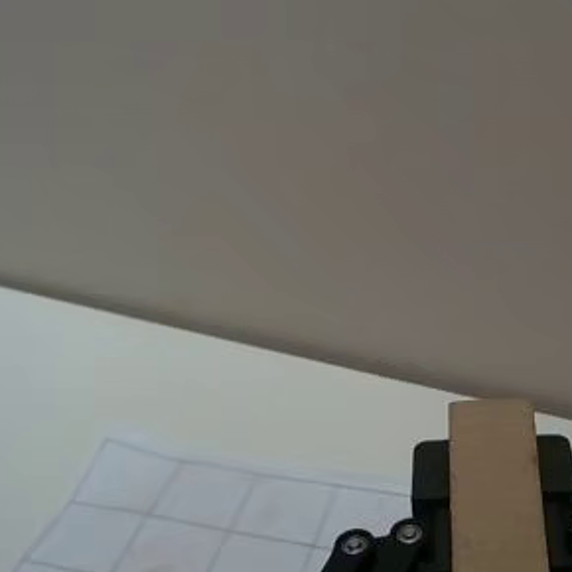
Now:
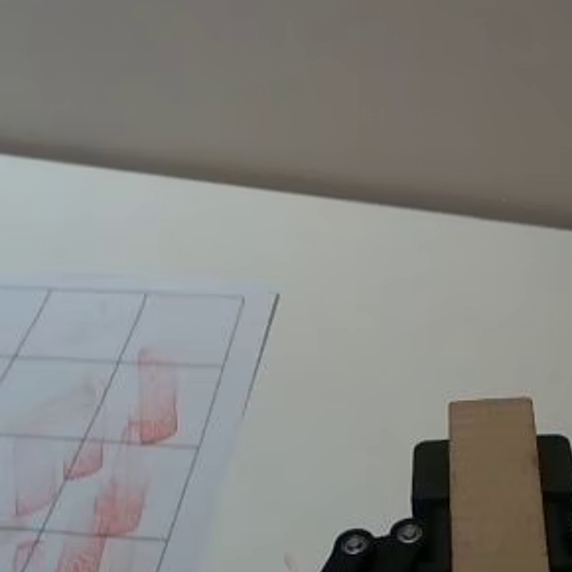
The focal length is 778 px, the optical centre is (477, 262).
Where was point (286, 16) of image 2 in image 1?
[551, 268]
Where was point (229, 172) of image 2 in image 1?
[471, 384]
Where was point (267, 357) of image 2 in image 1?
hidden
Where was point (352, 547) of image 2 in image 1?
on the gripper
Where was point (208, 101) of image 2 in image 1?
[466, 326]
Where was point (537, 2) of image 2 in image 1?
out of view
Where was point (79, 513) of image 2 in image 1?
out of view
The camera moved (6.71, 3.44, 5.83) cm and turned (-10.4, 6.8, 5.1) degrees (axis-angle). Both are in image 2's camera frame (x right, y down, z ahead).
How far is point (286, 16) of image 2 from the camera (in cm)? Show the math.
Same point in image 1: (551, 268)
Lens distortion: small
Corrected for the turn = (551, 268) rotated by (10.4, -6.8, -5.1) degrees = (453, 123)
Disparity in x = 453 - 286 = 167 px
Pixels from centre = 453 - 477 = -24 px
Depth = (focal length · move right - pixels from centre · move ahead) / disparity = (778 · 6.71 - (-24) · 5.83) / 167 = (5220.38 - (-139.92)) / 167 = 5360.3 / 167 = 32.1 cm
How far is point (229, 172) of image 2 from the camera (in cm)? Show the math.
Same point in image 1: (471, 384)
Lens distortion: small
Corrected for the turn = (471, 384) rotated by (10.4, -6.8, -5.1) degrees = (383, 246)
Disparity in x = 383 - 229 = 154 px
Pixels from centre = 383 - 477 = -94 px
Depth = (focal length · move right - pixels from centre · move ahead) / disparity = (778 · 6.71 - (-94) · 5.83) / 154 = (5220.38 - (-548.02)) / 154 = 5768.4 / 154 = 37.5 cm
